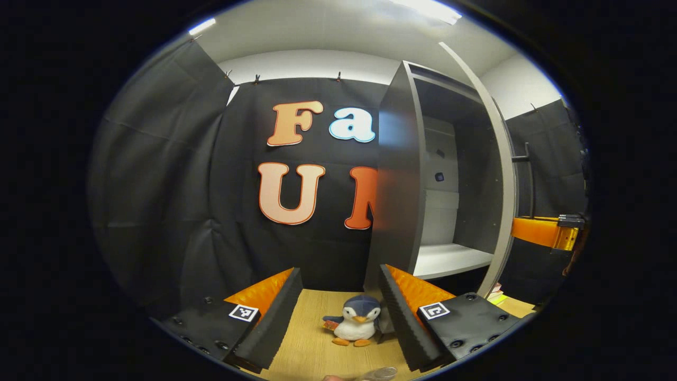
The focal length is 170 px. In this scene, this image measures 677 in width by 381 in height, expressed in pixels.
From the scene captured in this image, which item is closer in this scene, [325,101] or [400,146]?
[400,146]

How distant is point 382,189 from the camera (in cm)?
54.4

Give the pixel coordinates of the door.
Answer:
(506, 174)

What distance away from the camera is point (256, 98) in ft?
2.530

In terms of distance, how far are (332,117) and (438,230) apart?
779 mm

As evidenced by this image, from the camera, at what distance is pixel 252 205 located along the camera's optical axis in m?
0.731

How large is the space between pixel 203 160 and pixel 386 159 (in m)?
0.825

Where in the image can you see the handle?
[530,179]

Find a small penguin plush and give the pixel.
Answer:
[354, 326]

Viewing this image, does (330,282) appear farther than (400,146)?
Yes

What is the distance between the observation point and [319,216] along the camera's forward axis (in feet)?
2.343

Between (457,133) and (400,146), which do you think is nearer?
(400,146)

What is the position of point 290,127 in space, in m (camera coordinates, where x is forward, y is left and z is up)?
(0.765, 0.234, 0.374)

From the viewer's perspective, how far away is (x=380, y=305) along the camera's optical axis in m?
0.342

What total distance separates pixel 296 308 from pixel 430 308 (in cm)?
65.5

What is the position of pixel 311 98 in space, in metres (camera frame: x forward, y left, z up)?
(0.797, 0.140, 0.599)

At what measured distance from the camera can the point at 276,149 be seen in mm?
752

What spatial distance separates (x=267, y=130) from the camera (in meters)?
0.762

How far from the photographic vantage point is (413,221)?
29.5 cm

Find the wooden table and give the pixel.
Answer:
(307,344)

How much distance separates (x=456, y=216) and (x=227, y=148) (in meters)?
1.135
